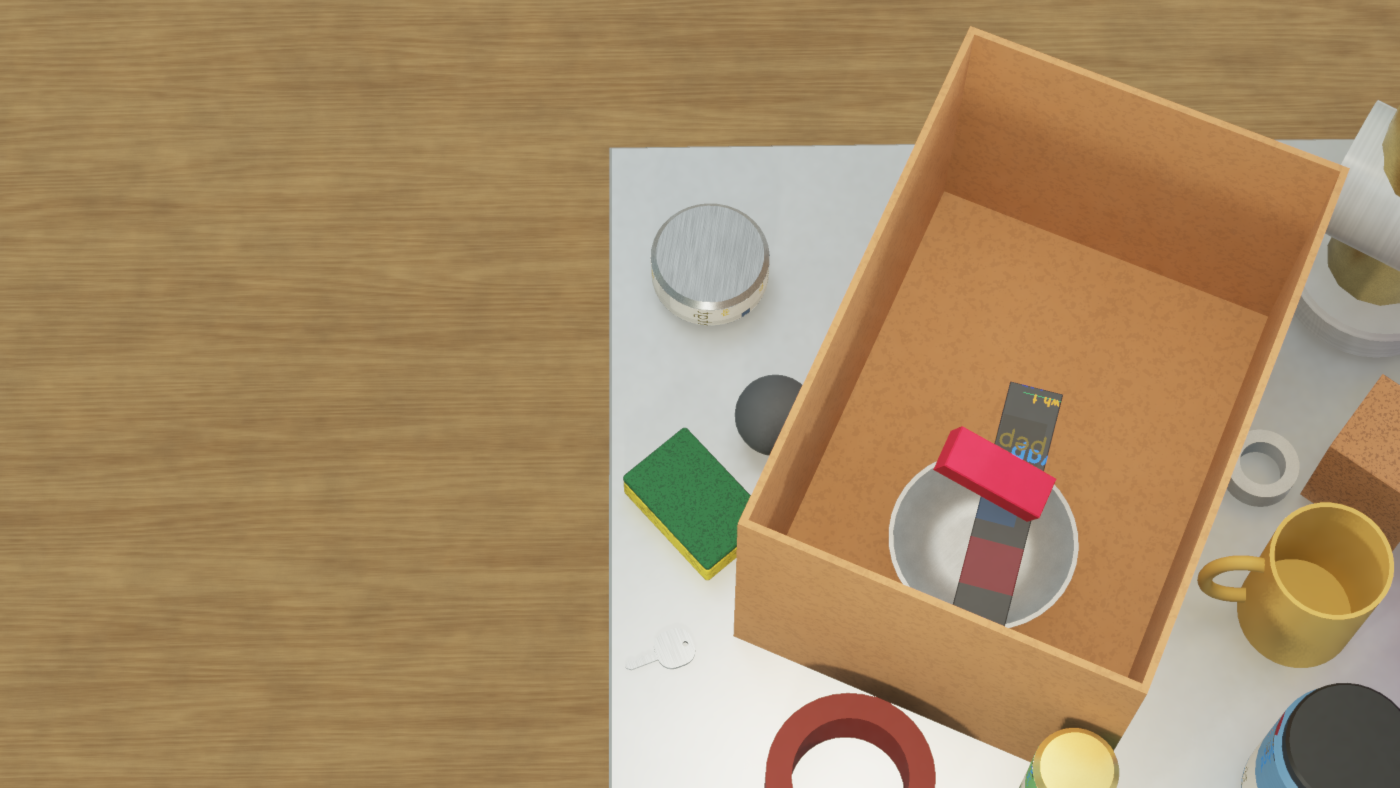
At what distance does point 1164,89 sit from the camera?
8.706 feet

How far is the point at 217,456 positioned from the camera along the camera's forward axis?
248.4cm

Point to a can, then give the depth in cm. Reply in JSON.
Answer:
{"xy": [710, 264], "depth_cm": 174.8}

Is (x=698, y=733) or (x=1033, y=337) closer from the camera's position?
(x=698, y=733)

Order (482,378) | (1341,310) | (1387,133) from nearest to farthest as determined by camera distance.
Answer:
(1387,133) → (1341,310) → (482,378)

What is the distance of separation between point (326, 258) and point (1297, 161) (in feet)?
4.13

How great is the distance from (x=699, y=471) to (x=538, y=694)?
0.75 metres

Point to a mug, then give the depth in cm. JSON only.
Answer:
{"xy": [1318, 574], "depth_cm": 168.8}

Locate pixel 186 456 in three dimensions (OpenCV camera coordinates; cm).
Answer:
(-51.9, 6.3, 248.4)

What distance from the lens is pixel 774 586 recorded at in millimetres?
1546

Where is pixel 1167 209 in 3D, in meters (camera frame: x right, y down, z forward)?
(0.323, -0.127, 1.697)

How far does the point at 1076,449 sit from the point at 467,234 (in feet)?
3.34

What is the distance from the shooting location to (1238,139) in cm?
158.5

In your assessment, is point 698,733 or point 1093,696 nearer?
point 1093,696

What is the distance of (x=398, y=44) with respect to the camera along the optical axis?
2.68 metres

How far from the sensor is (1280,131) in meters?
2.63

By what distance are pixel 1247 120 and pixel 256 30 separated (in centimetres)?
107.7

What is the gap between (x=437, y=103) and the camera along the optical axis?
264.7 centimetres

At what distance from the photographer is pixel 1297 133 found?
8.636 ft
